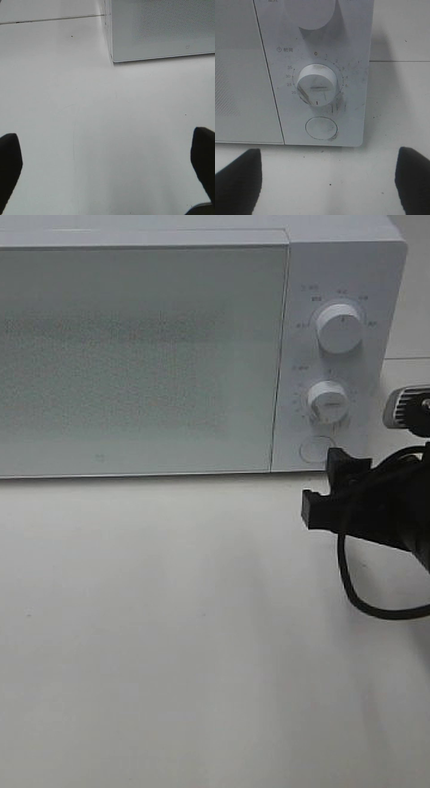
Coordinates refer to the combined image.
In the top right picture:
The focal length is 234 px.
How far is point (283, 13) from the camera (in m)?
0.188
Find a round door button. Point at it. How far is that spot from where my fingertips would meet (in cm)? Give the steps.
Where the fingertips would meet: at (328, 164), depth ≈ 12.0 cm
Round door button: at (321, 128), depth ≈ 26.2 cm
Ahead = object depth − fingertip depth = 26.2 − 12.0 = 14.2 cm
Right of the fingertips ≈ -0.8 cm
Down from the fingertips ≈ -0.3 cm
Straight-line distance = √(ahead² + right² + down²) = √(14.2² + (-0.8)² + (-0.3)²) = 14.2 cm
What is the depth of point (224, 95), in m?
0.247
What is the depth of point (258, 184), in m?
0.114
